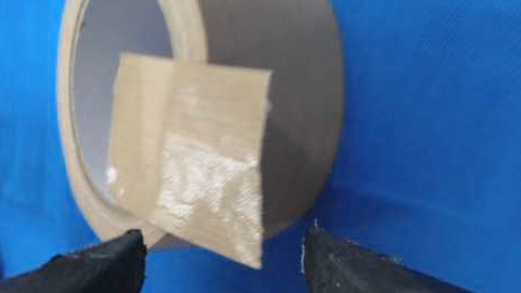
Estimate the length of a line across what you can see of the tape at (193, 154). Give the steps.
Actual size ≈ 4.8 cm
Edges: (181, 237), (197, 62)
Size in pixels = √((197 - 181)² + (237 - 62)²) = 176 px
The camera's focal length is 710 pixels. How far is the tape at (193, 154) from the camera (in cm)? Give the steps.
Distance = focal length × actual size / size in pixels = 710 × 4.8 / 176 = 19.4 cm
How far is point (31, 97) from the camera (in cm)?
42.3
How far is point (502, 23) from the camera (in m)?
0.16
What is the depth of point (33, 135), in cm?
42.5
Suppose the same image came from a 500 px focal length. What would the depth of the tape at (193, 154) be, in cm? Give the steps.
Distance = focal length × actual size / size in pixels = 500 × 4.8 / 176 = 13.6 cm
